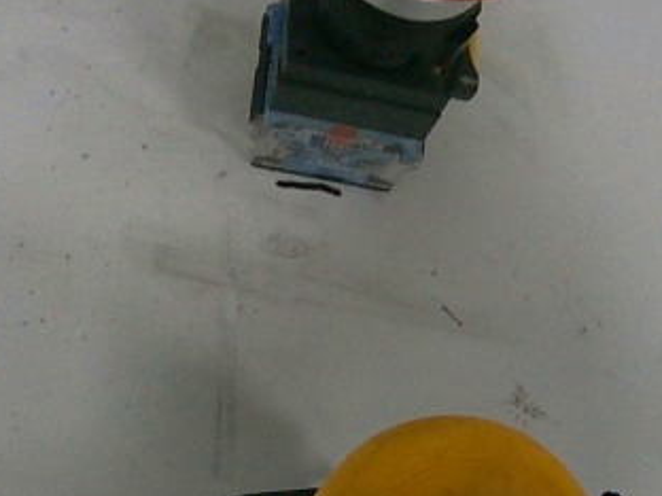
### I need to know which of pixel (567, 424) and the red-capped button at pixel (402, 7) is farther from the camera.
Pixel (567, 424).

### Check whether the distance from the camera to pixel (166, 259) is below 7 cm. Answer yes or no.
No.

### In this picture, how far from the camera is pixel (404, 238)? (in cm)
19.1 cm.

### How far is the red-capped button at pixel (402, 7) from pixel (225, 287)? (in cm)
7.0 cm.

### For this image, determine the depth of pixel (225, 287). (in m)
0.177 m.

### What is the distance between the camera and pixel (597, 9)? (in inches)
9.0 in.

